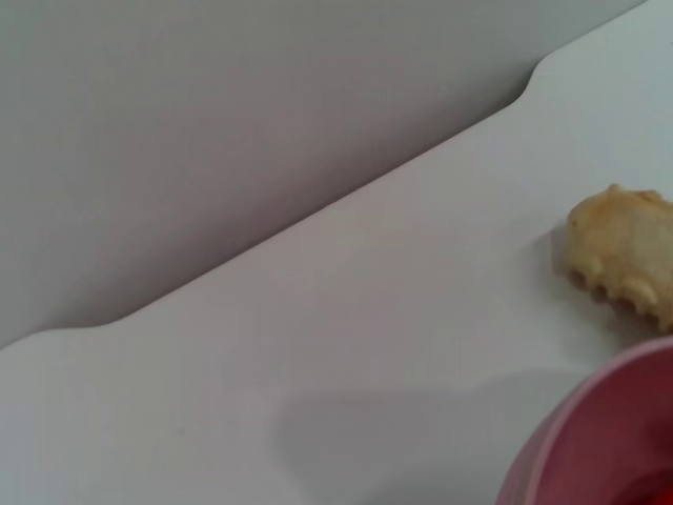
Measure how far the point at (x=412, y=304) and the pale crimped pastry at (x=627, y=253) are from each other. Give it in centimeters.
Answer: 11.6 cm.
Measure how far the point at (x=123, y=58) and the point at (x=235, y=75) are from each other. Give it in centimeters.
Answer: 6.2 cm.
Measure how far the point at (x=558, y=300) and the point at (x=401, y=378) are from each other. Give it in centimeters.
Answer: 10.1 cm.
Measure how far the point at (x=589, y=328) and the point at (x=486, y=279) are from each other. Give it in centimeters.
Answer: 6.2 cm.
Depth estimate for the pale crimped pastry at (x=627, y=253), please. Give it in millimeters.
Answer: 333 mm.
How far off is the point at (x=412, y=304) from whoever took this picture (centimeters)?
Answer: 37.4 cm.
